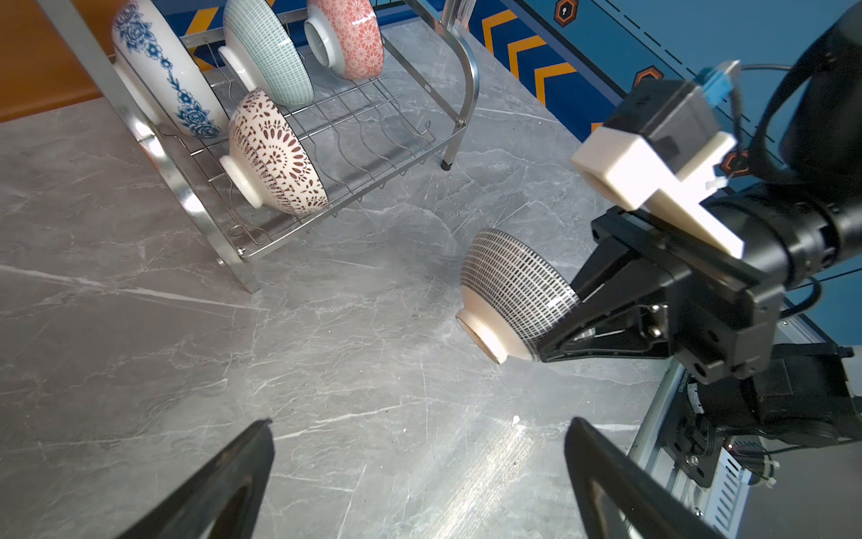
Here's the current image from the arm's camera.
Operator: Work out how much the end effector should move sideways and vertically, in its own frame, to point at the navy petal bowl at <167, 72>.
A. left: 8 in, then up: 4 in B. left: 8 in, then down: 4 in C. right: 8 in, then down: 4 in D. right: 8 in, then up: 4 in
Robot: A
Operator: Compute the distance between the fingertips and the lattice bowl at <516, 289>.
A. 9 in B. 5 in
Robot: B
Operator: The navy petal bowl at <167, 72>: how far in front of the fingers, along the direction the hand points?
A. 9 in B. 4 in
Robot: A
